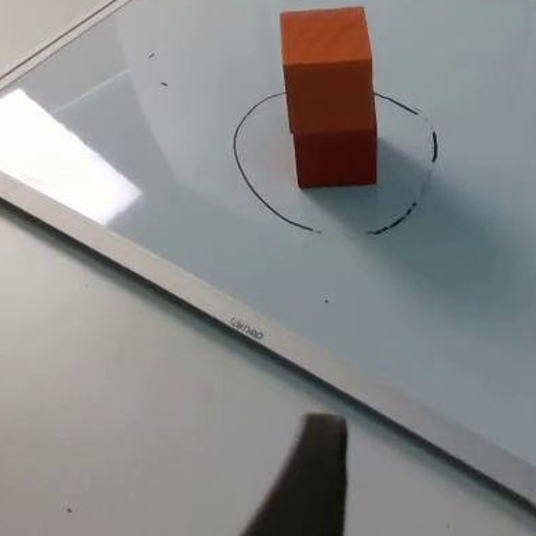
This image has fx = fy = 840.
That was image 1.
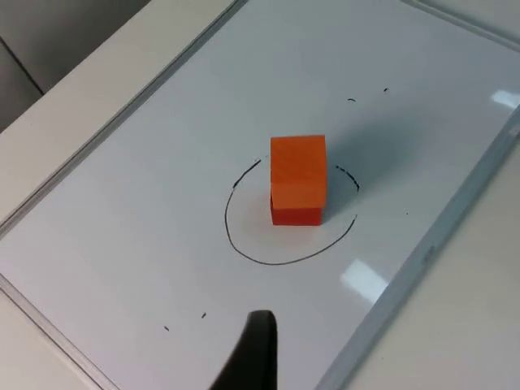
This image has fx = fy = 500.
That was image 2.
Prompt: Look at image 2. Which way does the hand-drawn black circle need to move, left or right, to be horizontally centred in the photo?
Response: left

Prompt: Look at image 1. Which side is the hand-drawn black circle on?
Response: right

